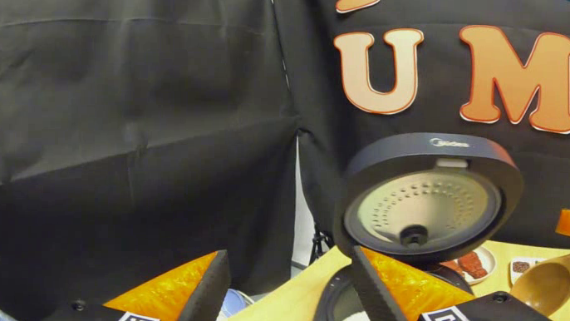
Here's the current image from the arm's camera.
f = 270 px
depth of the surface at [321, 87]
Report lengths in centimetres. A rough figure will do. The surface at [321, 87] sits about 106 cm away.
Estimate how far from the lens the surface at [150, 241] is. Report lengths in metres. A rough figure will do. That's 0.69 m.
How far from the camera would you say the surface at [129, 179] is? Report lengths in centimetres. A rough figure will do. Its depth is about 60 cm.
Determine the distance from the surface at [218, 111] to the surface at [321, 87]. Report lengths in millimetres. Roughly 469 mm.
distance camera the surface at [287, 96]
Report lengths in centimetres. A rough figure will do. It's roughly 111 cm from the lens.
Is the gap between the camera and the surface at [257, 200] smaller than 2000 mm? yes
